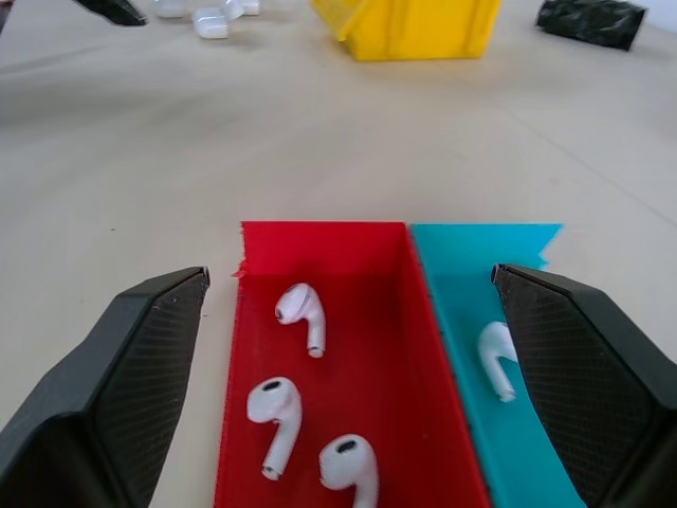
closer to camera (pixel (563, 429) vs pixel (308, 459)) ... pixel (563, 429)
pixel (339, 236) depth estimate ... 7.5 inches
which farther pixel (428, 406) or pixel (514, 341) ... pixel (428, 406)
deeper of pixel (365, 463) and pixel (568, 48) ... pixel (568, 48)
